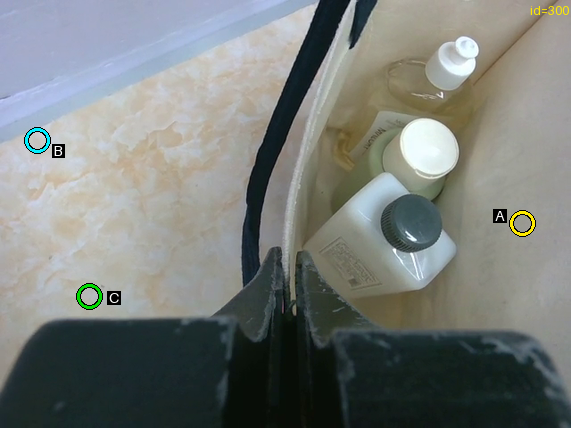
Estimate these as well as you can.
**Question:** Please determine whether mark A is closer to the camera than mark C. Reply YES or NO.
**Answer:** YES.

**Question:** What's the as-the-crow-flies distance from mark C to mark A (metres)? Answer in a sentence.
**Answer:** Taking depth into account, mark C and mark A are 0.362 m apart.

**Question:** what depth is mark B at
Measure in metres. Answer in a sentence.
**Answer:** The camera is separated from mark B by 0.367 m.

